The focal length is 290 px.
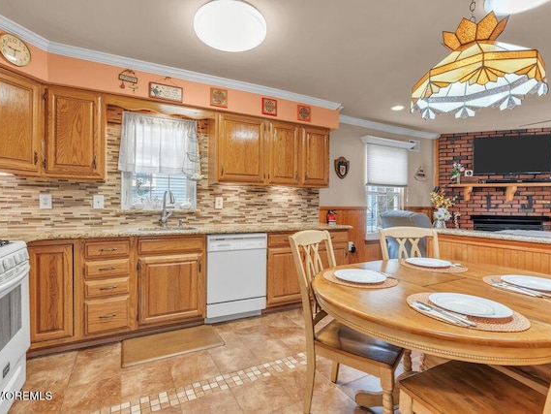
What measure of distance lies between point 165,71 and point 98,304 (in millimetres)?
2129

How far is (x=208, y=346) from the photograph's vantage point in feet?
7.57

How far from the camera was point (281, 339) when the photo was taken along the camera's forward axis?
2464mm

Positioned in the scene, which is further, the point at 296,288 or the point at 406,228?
the point at 296,288

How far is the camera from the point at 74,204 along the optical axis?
2585mm

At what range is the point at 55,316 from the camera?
6.93 ft

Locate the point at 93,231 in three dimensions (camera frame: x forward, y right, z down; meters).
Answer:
(2.43, -1.55, 0.21)

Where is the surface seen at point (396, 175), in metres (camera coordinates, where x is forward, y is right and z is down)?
(4.93, 2.02, -0.52)

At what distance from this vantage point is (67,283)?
214 centimetres

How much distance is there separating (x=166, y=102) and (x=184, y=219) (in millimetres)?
1185

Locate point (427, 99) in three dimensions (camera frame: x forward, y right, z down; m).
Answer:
(1.79, 0.91, -0.65)

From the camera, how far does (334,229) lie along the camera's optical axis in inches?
135

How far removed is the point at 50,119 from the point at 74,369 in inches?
74.8

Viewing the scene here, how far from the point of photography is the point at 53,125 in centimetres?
230

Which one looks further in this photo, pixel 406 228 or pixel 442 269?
pixel 406 228

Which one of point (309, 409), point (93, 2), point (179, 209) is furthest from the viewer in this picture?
point (179, 209)

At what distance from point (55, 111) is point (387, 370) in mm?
2900

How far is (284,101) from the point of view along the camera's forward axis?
11.0 ft

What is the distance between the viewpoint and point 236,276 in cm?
280

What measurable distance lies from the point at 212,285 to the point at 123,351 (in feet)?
2.79

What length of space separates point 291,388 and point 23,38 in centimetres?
313

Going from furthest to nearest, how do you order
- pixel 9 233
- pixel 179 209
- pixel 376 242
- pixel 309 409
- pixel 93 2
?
pixel 376 242
pixel 179 209
pixel 9 233
pixel 93 2
pixel 309 409

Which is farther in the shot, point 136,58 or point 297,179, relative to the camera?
point 297,179
